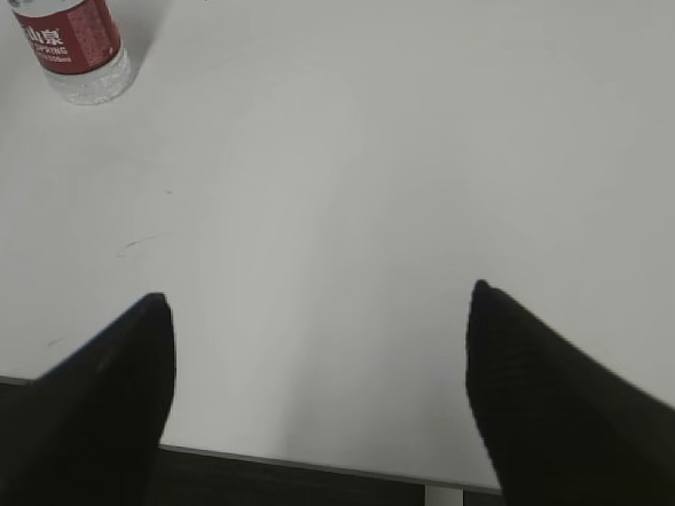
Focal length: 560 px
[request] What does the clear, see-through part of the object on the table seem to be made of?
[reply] Clear plastic
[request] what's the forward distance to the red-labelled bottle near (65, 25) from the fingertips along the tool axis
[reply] 30.1 cm
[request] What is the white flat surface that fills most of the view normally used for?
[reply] Putting things on
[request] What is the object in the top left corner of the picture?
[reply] A water bottle
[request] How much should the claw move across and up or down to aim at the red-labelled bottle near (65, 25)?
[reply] left 16.4 cm; up 2.9 cm
